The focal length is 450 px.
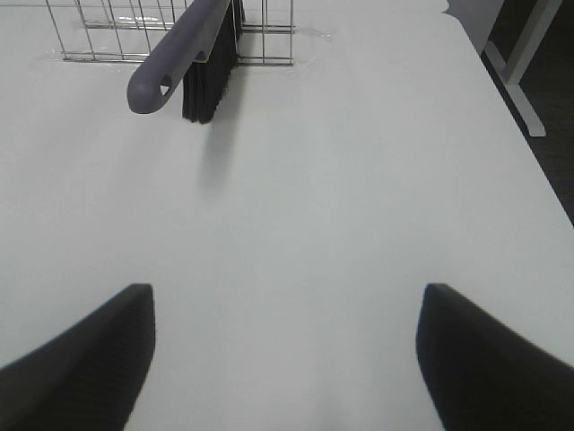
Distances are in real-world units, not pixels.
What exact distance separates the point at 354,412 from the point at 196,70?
361 millimetres

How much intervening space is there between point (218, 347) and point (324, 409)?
0.093 meters

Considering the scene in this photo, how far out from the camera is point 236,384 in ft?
1.117

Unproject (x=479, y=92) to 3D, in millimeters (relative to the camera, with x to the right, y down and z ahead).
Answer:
(246, -137, 580)

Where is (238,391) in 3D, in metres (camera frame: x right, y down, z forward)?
(-0.037, 0.143, 0.337)

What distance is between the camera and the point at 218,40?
0.515 m

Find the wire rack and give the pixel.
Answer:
(134,27)

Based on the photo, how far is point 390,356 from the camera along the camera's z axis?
0.358 meters

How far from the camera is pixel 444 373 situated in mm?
105

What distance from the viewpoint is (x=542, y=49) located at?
6.184ft

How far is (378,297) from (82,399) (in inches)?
13.17

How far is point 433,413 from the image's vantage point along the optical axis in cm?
33.3

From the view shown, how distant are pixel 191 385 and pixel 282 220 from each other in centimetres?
16.9

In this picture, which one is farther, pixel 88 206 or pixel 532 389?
pixel 88 206

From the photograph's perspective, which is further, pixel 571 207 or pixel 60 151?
pixel 571 207

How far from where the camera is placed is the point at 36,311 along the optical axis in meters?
0.370

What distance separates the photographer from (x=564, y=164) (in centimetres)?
146.1

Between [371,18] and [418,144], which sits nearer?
[418,144]
